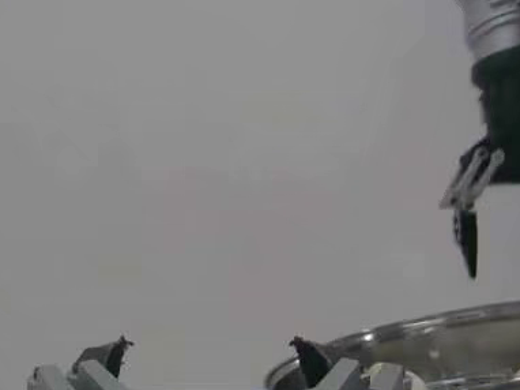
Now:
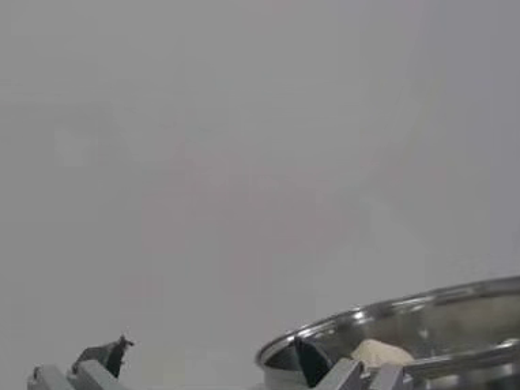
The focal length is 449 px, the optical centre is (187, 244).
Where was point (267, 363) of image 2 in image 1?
[277, 386]
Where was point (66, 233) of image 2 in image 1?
[73, 251]
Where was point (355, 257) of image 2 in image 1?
[363, 275]
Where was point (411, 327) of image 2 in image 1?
[422, 349]
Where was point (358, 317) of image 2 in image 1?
[368, 338]
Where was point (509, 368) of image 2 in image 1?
out of view
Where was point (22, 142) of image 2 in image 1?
[31, 160]
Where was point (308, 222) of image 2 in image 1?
[315, 241]
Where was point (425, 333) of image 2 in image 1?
[436, 354]
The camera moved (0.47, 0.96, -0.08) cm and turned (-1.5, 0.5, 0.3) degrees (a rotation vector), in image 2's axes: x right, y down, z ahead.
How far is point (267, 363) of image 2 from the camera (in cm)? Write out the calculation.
Same point in image 1: (277, 386)
Lens distortion: small
Corrected for the turn = (277, 386) rotated by (1.5, -0.5, -0.3) degrees = (273, 372)
Parallax in y = 372 - 363 = 9 px, too small to triangulate
Estimated depth ≈ 42.8 cm
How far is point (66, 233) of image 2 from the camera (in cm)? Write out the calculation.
Same point in image 1: (73, 251)
Lens distortion: small
Corrected for the turn = (73, 251) rotated by (1.5, -0.5, -0.3) degrees = (69, 240)
Parallax in y = 240 - 233 = 7 px, too small to triangulate
Estimated depth ≈ 67.7 cm
